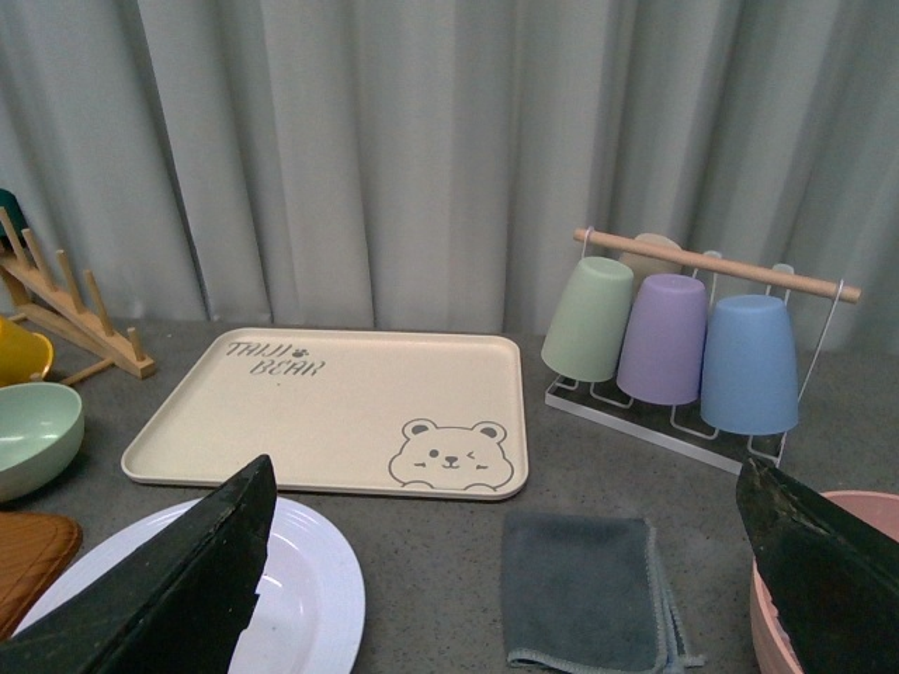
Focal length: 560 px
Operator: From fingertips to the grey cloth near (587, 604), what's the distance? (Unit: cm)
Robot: Estimated at 35.3 cm.
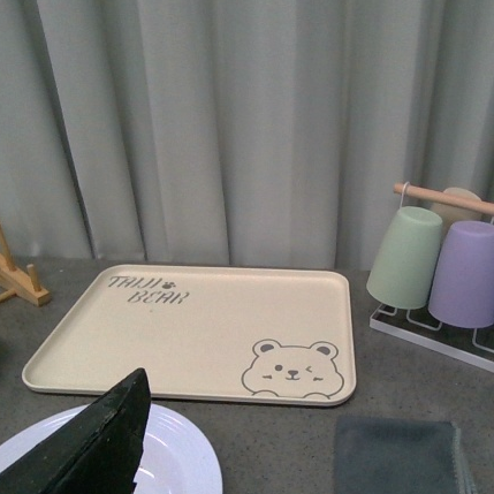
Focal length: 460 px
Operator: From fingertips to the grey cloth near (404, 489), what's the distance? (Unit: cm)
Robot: Estimated at 35.3 cm.
